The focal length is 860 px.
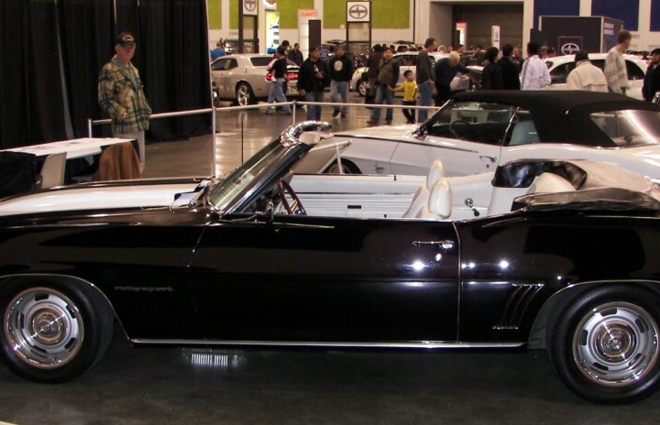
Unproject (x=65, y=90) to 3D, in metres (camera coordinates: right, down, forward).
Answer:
(-4.32, -2.00, 13.99)

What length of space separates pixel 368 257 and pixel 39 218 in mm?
1837

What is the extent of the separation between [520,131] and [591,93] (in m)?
0.79

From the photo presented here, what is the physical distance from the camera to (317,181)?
5737 millimetres

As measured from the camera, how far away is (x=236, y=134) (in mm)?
16973

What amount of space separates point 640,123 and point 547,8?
103 feet

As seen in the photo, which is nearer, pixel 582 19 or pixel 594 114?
pixel 594 114

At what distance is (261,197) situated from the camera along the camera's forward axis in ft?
15.2

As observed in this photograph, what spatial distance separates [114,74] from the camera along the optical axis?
348 inches

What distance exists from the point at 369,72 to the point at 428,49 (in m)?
3.32

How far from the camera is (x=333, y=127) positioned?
56.5 feet

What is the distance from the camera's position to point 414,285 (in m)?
4.23

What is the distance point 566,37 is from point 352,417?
23.0m

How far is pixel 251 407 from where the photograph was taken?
4.35 m

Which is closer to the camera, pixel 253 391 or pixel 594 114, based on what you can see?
pixel 253 391

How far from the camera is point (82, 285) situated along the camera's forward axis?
4463 mm

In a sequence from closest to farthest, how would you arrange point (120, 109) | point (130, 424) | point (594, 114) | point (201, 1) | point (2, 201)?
point (130, 424) < point (2, 201) < point (594, 114) < point (120, 109) < point (201, 1)

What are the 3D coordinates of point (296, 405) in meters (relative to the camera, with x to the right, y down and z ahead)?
(-0.17, 0.97, 4.37)

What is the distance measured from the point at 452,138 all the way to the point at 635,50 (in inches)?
1151

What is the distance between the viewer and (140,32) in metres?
15.6

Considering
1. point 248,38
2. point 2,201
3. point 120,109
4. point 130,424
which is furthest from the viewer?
point 248,38

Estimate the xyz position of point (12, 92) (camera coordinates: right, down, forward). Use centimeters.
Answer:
(-474, -179, 1280)

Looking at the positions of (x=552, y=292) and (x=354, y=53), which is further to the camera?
(x=354, y=53)
